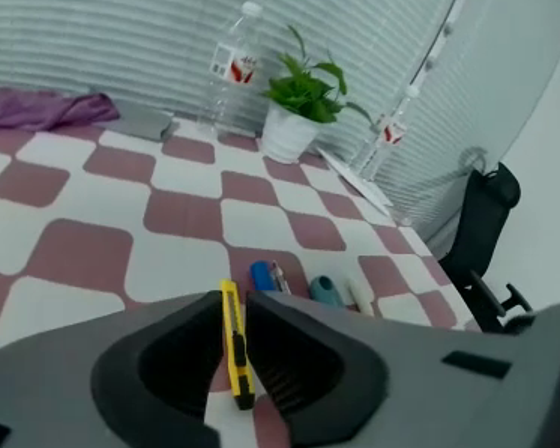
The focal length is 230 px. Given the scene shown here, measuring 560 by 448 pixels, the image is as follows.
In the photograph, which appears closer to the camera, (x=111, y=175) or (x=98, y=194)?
(x=98, y=194)

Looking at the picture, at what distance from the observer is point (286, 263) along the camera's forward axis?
25.5 cm

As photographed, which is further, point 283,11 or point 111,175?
point 283,11

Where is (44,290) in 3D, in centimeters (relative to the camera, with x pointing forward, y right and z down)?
(11.4, -16.9, 6.0)

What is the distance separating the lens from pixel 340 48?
1.338ft

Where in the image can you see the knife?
[231, 346]

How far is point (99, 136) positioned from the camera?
0.784 ft

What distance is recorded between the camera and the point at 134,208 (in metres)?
0.203

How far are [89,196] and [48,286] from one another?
10.5 centimetres

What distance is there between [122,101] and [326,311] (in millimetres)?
455

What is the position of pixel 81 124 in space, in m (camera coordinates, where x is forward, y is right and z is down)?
(0.231, -0.289, -0.139)

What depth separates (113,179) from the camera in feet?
0.689

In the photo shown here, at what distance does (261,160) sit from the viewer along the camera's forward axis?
0.393 meters

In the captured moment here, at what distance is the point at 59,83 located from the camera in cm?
24.9

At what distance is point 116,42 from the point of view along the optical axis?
0.825 feet

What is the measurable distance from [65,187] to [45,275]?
10.7 cm

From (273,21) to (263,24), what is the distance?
0.072 feet

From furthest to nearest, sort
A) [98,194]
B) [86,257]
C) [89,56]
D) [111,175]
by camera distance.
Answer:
[89,56], [111,175], [98,194], [86,257]
